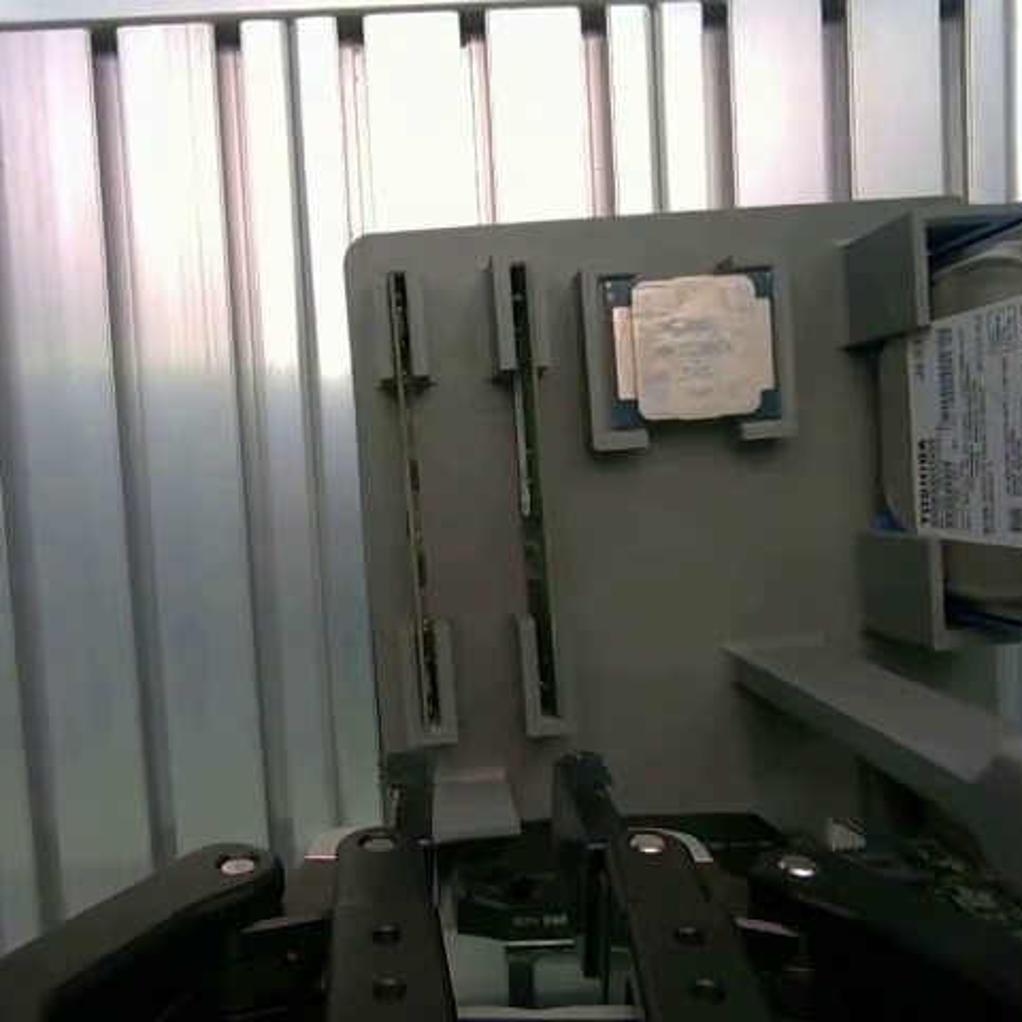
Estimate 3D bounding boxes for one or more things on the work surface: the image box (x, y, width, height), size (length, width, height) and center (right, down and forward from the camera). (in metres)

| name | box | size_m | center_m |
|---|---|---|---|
| gray plastic holder | [856, 530, 130, 122] | [0.034, 0.017, 0.044] | [0.119, 0.024, 0.273] |

